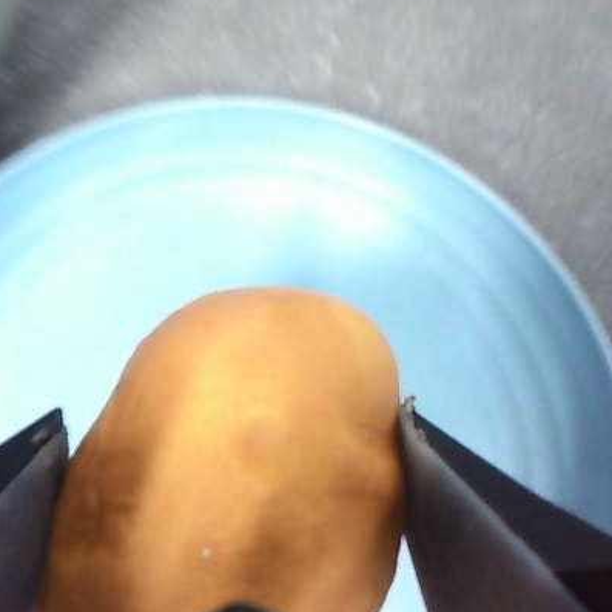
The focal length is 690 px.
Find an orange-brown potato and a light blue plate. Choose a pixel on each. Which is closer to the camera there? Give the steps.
Orange-brown potato: pixel (236, 474), depth ~ 9.7 cm
Light blue plate: pixel (13, 310), depth ~ 20.0 cm
Comparison: 9.7 < 20.0
Answer: orange-brown potato
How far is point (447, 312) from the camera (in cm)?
20.1
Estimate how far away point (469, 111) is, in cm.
22.3
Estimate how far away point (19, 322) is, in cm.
20.0
